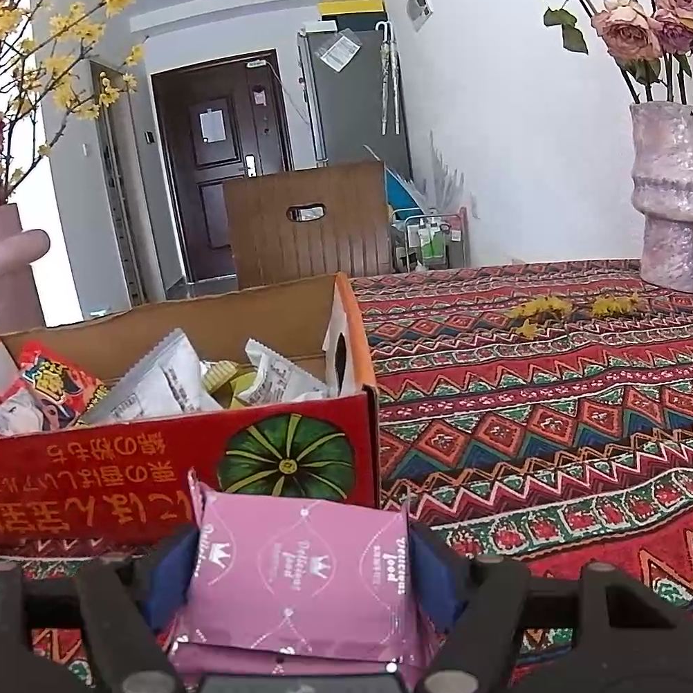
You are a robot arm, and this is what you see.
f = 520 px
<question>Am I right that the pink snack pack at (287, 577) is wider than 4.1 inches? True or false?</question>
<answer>false</answer>
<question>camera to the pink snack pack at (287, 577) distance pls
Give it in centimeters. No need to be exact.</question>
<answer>11</answer>
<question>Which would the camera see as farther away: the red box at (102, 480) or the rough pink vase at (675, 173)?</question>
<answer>rough pink vase</answer>
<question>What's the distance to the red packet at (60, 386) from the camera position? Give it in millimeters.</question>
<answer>340</answer>
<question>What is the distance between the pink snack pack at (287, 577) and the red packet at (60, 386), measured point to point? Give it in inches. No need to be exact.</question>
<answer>11</answer>
